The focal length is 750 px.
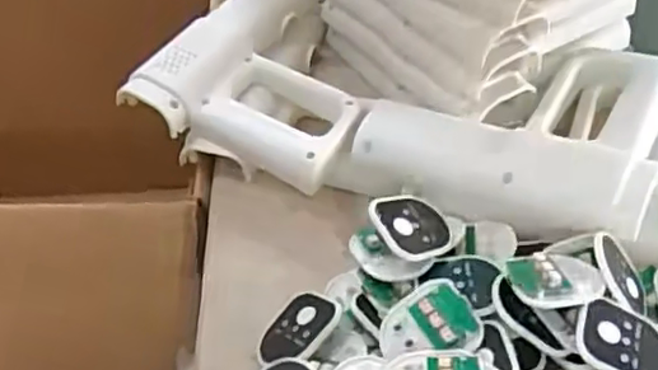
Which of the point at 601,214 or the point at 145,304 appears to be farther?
the point at 145,304

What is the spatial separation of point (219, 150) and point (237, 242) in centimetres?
7.0

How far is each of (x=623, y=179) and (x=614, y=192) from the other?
1.0 centimetres

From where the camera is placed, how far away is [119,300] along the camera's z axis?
1.965 ft

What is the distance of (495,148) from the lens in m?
0.511

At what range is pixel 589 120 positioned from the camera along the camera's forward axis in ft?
2.052

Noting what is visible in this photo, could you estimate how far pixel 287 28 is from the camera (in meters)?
0.632

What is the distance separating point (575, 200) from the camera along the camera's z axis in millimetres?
482

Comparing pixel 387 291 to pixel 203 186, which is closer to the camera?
pixel 387 291

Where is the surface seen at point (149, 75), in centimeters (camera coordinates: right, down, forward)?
(-13.5, -8.3, 57.7)

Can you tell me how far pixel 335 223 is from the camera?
539 millimetres

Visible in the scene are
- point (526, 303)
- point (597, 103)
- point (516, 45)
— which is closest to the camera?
point (526, 303)

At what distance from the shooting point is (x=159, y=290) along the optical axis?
59.1 cm

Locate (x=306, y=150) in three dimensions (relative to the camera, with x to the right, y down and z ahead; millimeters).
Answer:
(-16, -25, 537)

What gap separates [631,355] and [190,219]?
1.067 ft

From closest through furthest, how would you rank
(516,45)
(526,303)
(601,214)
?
(526,303)
(601,214)
(516,45)

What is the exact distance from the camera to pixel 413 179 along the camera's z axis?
537 mm

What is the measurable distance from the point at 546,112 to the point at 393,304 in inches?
7.82

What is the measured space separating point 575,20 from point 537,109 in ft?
0.275

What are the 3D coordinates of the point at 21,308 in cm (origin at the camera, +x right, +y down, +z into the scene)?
(-24.1, 9.7, 60.7)

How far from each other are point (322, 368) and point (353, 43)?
0.315m

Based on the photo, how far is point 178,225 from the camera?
0.572m

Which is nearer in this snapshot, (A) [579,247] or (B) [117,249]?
(A) [579,247]
